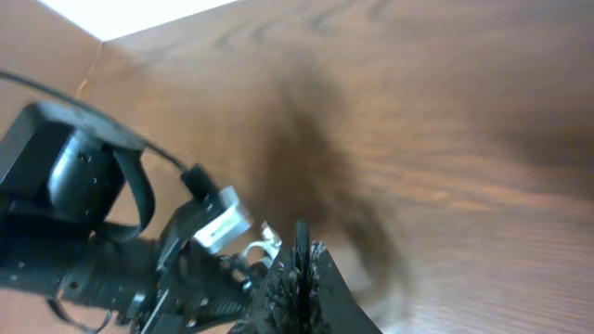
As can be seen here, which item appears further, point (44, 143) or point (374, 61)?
point (374, 61)

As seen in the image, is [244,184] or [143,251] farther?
[244,184]

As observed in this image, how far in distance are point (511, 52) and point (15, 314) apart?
954 millimetres

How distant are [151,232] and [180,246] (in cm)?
29.8

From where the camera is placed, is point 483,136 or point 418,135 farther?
point 418,135

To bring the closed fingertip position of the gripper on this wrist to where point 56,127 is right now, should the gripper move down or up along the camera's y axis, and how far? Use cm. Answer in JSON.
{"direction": "up", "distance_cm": 5.7}

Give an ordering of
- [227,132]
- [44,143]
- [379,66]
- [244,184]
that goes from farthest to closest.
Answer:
[227,132], [244,184], [379,66], [44,143]

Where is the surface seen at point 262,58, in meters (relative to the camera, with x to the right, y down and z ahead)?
(-0.051, -0.169, 0.475)

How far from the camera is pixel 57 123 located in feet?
0.567

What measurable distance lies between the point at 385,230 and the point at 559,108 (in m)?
0.185

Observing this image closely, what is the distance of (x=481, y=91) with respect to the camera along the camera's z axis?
29.6 centimetres

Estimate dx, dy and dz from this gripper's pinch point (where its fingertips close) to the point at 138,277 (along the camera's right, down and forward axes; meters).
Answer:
(-0.111, 0.045, 0.118)

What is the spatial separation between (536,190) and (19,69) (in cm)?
101.9

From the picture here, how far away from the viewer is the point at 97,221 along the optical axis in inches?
8.03

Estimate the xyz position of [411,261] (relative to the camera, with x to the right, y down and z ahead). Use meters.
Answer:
(0.110, 0.090, 0.281)

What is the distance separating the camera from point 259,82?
0.462 m

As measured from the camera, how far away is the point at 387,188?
314 mm

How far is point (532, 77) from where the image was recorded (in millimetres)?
277

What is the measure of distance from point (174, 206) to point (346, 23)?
1.222ft

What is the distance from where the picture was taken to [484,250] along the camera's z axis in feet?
0.838

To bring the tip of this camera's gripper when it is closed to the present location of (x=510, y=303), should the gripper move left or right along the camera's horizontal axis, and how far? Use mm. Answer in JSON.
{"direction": "right", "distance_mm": 171}

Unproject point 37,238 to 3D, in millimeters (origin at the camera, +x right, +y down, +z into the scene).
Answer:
(-156, 44, 181)

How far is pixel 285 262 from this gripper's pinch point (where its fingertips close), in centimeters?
1.4

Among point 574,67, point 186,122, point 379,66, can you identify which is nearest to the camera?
point 574,67

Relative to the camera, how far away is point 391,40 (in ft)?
1.199

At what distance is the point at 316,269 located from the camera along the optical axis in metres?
0.081

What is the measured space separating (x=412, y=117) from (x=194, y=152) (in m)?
0.335
